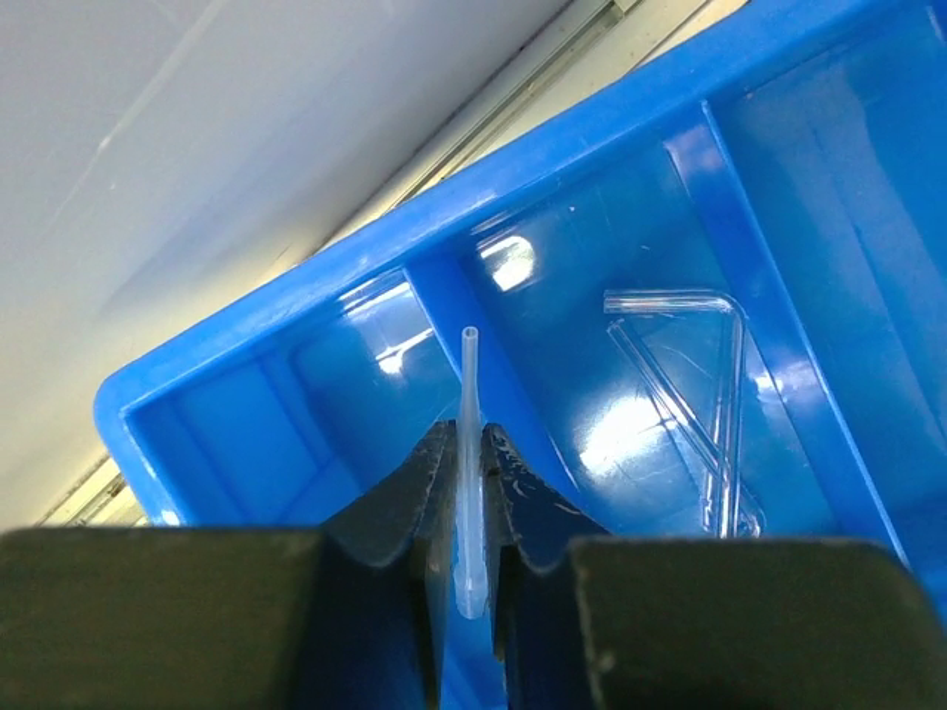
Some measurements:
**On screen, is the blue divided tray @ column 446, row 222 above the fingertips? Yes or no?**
Yes.

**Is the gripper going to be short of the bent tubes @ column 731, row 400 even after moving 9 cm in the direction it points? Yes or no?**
no

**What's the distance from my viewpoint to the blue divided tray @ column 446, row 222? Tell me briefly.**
Roughly 13 cm.

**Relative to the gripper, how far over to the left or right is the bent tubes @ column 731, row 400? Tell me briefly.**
Roughly 9 cm right.

